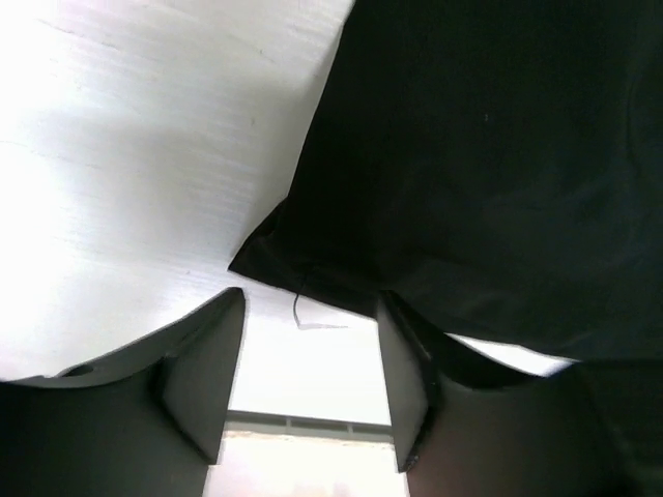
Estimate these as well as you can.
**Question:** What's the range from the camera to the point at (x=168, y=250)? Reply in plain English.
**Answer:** 168 millimetres or so.

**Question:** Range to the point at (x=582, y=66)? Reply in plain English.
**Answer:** That's 120 millimetres.

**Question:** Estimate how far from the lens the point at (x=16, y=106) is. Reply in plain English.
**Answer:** 122 millimetres or so.

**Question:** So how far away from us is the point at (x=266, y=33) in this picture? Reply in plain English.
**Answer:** Around 112 millimetres.

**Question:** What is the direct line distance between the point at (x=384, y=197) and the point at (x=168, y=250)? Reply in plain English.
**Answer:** Roughly 91 millimetres.

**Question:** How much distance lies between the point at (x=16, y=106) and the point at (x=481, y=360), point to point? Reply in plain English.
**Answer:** It's about 147 millimetres.

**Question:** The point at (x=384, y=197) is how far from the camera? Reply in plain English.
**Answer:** 149 millimetres, roughly.

